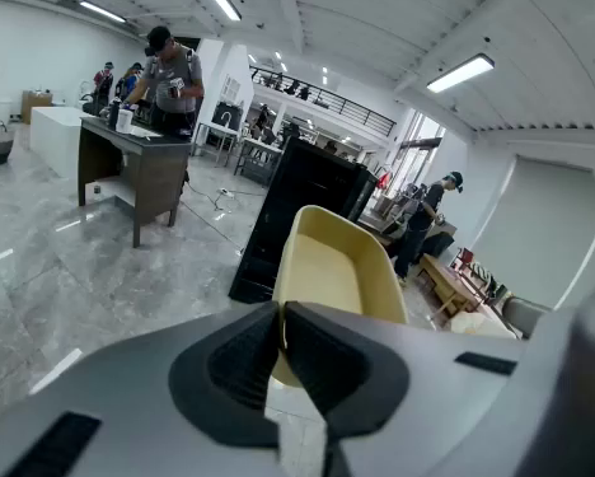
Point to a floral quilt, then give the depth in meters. I can't answer that: there isn't a floral quilt in the photo.
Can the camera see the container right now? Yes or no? Yes.
